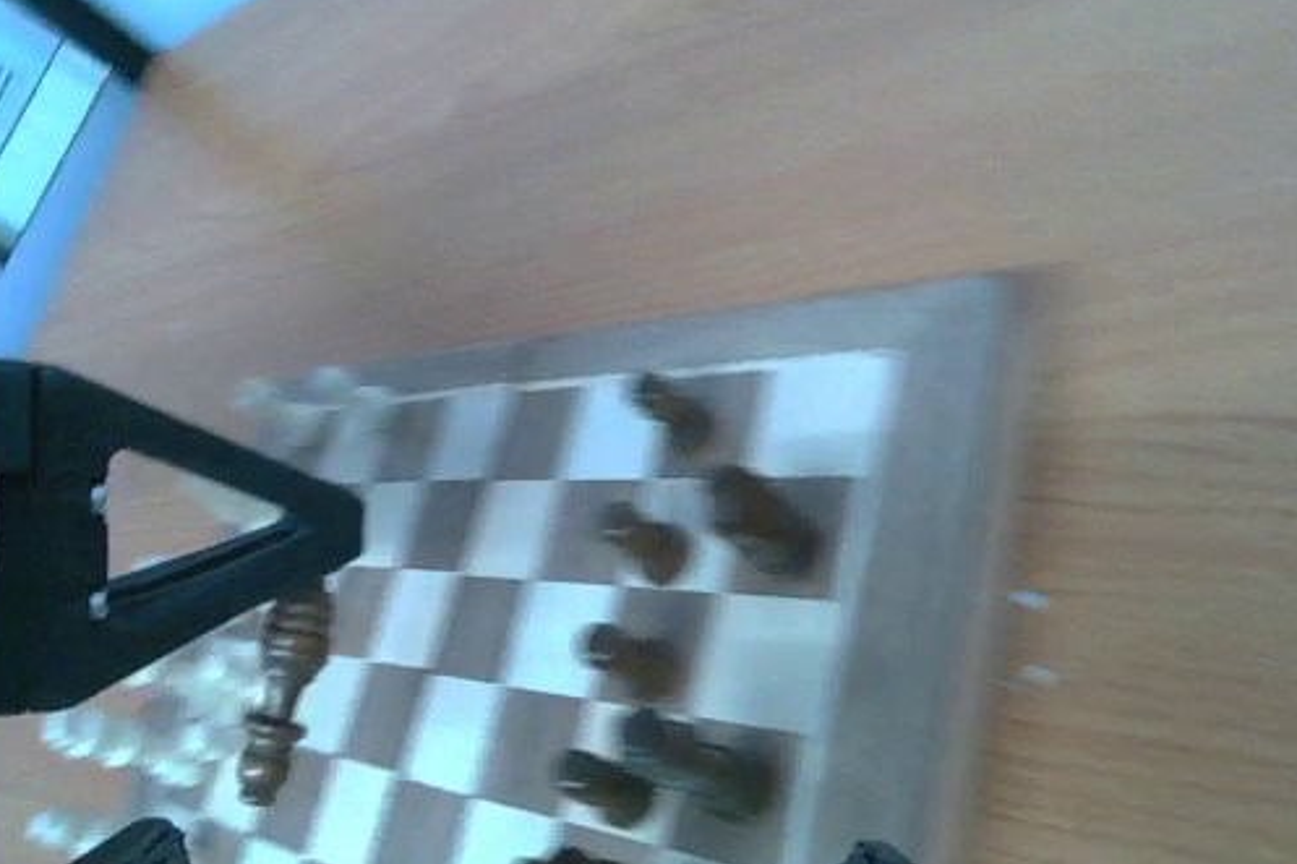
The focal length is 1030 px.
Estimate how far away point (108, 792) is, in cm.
43.4
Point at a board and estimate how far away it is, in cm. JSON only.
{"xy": [875, 405], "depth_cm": 24.1}
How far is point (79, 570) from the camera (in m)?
0.198
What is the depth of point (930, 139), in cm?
29.2
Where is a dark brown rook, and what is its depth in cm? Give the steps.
Position in the image: (763, 528)
Edge pixels: (736, 547), (781, 496)
Span in the image = sqrt((781 - 736)^2 + (547 - 496)^2) = 68 px
Real span ≈ 1.5 cm
Distance from the camera = focal length * real span / span in the image = 1030 * 1.5 / 68 = 22.7 cm
